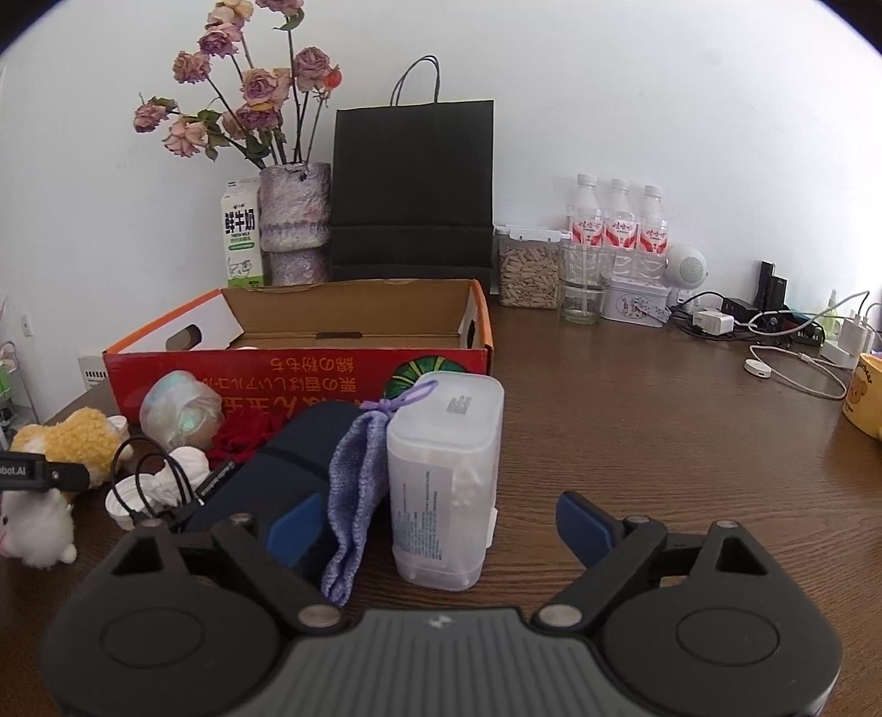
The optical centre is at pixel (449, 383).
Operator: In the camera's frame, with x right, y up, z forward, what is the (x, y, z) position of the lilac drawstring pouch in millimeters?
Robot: (-33, -28, 161)
